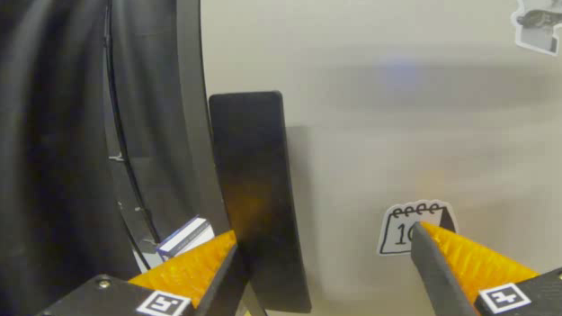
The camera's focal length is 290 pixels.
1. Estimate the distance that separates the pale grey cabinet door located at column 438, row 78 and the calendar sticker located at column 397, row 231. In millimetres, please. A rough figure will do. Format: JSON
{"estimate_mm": 93}
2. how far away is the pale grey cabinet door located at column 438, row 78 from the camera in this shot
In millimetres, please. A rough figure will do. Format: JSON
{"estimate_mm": 114}
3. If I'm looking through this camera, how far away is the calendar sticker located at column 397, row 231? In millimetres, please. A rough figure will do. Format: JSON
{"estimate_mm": 146}
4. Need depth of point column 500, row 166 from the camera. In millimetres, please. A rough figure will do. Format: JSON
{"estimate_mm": 121}
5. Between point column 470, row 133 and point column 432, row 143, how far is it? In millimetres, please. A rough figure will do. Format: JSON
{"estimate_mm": 20}
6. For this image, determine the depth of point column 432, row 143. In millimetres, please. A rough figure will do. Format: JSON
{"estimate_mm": 125}
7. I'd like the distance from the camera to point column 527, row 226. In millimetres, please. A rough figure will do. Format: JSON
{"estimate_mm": 130}
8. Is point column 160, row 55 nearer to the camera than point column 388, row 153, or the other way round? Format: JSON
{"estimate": "point column 388, row 153"}
